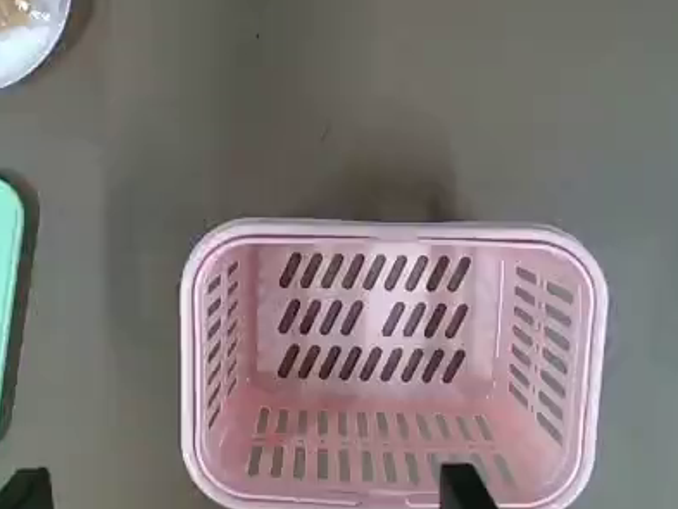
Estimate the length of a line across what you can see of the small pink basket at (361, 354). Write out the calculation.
Actual span ~ 27.4 cm
Opposite edges: (183, 365), (599, 375)
Span in pixels = sqrt((599 - 183)**2 + (375 - 365)**2) = 416 px
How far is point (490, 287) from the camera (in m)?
0.577
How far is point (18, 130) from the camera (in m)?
0.584
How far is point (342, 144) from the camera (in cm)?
56.9
